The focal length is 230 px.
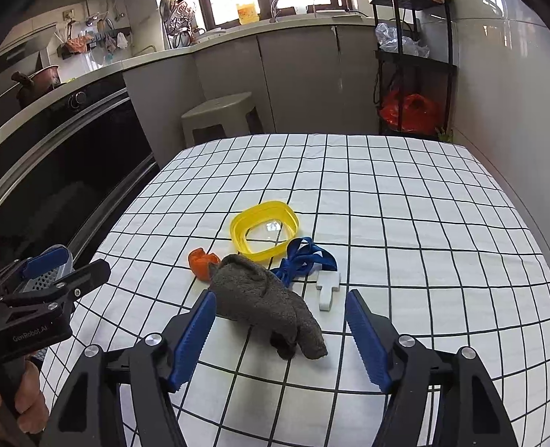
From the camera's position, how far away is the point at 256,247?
9.61 inches

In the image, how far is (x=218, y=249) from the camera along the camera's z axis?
25.3 cm

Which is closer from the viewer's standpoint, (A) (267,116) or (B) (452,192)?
(B) (452,192)

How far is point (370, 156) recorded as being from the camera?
1.144 feet

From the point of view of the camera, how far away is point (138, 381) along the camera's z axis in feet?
0.155

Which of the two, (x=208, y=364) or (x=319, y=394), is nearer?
(x=319, y=394)

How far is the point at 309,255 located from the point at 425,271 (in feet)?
0.381

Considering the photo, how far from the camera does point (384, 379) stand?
0.056 metres

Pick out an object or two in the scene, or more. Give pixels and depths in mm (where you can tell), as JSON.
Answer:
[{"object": "checked tablecloth", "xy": [409, 218], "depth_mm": 234}, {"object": "yellow plastic ring", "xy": [265, 231]}, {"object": "blue strap", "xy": [305, 261], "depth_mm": 203}, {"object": "grey rag", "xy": [268, 304], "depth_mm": 128}, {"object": "orange scrap", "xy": [202, 263], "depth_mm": 214}]

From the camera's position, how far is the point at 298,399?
126 mm

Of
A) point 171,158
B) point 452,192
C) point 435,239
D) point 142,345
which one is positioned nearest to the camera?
point 142,345

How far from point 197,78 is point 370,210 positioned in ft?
3.730

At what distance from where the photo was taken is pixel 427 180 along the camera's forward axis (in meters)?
0.282

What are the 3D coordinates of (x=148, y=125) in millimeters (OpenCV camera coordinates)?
(-483, -387, 725)

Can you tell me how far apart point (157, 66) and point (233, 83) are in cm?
40.6

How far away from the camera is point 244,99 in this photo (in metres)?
0.824

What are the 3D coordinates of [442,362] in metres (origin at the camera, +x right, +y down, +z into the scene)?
(0.062, 0.050, 0.055)

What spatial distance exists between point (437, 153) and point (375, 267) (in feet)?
0.985
